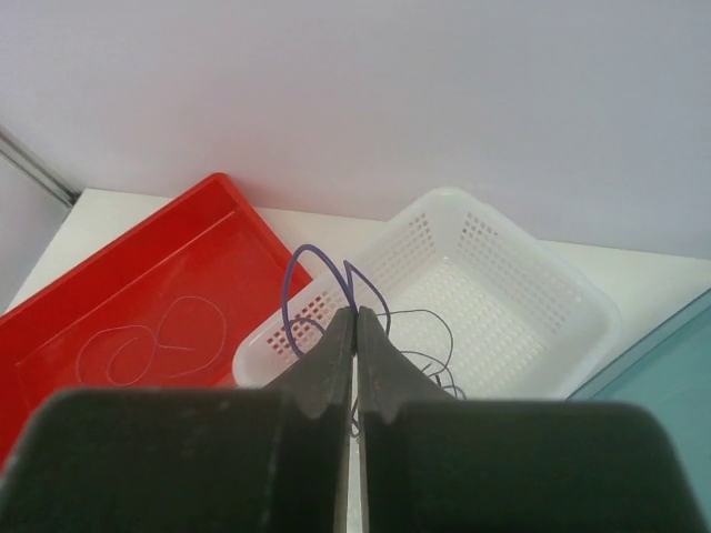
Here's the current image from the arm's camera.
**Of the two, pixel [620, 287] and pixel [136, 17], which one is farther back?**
pixel [620, 287]

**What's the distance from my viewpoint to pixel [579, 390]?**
449 millimeters

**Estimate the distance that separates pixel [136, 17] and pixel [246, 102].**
139 millimeters

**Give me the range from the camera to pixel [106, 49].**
510 millimeters

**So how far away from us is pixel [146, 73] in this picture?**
528 millimeters

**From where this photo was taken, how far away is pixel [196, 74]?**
510 millimeters

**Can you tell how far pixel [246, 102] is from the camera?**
530 millimeters

